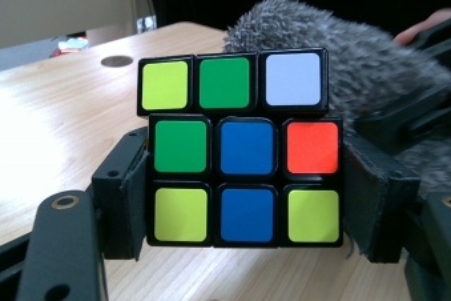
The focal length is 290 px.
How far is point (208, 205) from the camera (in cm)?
8.7
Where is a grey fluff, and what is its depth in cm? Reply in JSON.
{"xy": [379, 69], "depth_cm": 12.1}
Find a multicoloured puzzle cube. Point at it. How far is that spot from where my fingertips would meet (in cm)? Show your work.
Where the fingertips would meet: at (236, 159), depth ≈ 11.2 cm
Multicoloured puzzle cube: at (246, 175), depth ≈ 8.7 cm
Ahead = object depth − fingertip depth = 8.7 − 11.2 = -2.5 cm
Right of the fingertips ≈ 0.1 cm
Down from the fingertips ≈ 0.3 cm
Total distance = √(ahead² + right² + down²) = √((-2.5)² + 0.1² + 0.3²) = 2.5 cm
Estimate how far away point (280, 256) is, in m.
0.192
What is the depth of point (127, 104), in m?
0.343
